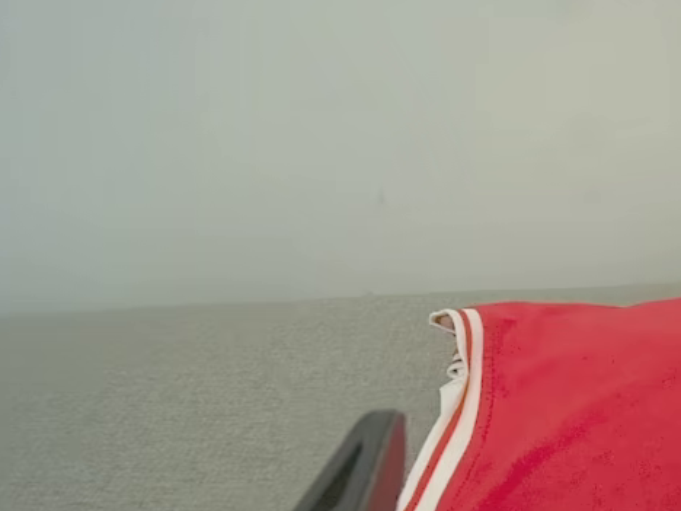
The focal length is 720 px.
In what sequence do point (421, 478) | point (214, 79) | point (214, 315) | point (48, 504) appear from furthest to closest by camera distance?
1. point (214, 79)
2. point (214, 315)
3. point (48, 504)
4. point (421, 478)

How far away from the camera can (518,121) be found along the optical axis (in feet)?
1.835

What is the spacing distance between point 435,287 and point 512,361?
371 millimetres

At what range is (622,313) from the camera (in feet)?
0.979

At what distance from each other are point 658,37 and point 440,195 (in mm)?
213

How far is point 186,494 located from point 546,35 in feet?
1.270

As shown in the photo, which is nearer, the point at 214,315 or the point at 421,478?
the point at 421,478

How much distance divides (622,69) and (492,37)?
0.098m

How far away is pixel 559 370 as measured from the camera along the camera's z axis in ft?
0.878

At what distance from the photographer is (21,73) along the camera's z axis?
64.7 centimetres

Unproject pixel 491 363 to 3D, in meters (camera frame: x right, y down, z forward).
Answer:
(0.060, 0.044, 0.292)

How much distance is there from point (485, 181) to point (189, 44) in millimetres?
237

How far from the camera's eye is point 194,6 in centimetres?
58.1

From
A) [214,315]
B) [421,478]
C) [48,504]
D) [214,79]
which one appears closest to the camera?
[421,478]

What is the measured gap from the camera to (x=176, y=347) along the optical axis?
464 millimetres

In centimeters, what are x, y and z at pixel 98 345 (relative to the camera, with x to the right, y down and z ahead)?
(-14.1, 5.6, 48.5)

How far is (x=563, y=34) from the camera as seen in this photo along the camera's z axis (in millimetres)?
517

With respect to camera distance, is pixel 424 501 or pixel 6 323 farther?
pixel 6 323

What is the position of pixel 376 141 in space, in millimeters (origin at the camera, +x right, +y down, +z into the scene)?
(30, -90, 599)

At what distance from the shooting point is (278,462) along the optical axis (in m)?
0.349

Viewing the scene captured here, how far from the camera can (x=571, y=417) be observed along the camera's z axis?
0.244 m

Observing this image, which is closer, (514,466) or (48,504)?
(514,466)

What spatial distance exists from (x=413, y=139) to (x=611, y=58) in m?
0.166
